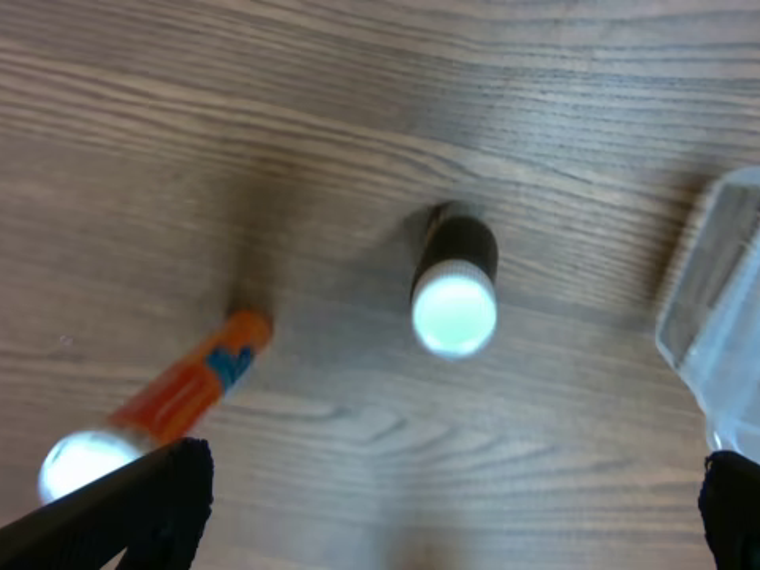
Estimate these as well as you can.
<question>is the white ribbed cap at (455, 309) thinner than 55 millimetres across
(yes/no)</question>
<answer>yes</answer>
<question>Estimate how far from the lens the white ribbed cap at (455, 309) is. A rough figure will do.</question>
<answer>about 0.17 metres</answer>
